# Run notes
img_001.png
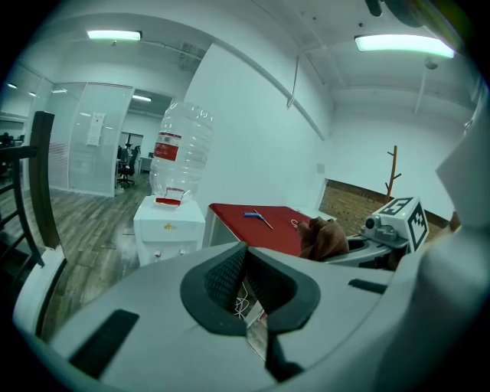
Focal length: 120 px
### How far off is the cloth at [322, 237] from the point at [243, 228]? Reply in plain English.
About 0.634 m, straight-line.

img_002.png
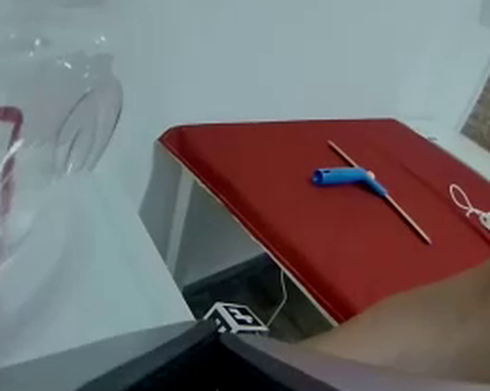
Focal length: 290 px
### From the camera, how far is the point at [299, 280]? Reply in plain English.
Roughly 0.378 m.

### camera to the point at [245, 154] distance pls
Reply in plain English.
Somewhere near 0.561 m.

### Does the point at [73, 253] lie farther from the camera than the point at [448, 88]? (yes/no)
no

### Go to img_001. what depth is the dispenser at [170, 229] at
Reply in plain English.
I'd say 0.411 m.

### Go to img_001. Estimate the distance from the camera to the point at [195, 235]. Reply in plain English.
Maybe 0.479 m.

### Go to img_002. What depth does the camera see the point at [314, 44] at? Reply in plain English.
Approximately 0.666 m.

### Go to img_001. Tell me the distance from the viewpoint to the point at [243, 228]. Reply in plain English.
It's 0.723 m away.

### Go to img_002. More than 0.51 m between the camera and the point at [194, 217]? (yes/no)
yes

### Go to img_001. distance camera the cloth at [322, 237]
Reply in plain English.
Approximately 0.121 m.

